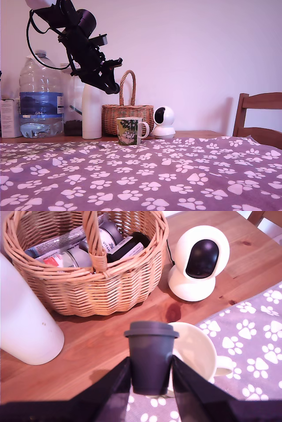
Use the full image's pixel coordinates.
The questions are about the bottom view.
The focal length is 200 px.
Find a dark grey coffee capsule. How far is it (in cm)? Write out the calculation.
Pixel: (150, 353)
Edge pixels: (139, 393), (154, 321)
Size in pixels = sqrt((154 - 139)^2 + (393 - 321)^2) = 74 px
True size ≈ 4.2 cm
Depth = focal length * true size / size in pixels = 200 * 4.2 / 74 = 11.4 cm
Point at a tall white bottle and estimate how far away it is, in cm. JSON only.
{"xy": [24, 321], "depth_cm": 21.5}
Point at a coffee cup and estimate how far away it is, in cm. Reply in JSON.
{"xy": [200, 347], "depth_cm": 24.6}
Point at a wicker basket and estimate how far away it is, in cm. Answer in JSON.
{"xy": [110, 285], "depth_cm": 25.5}
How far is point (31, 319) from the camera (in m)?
0.223
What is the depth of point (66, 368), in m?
0.295
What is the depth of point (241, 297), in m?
0.370
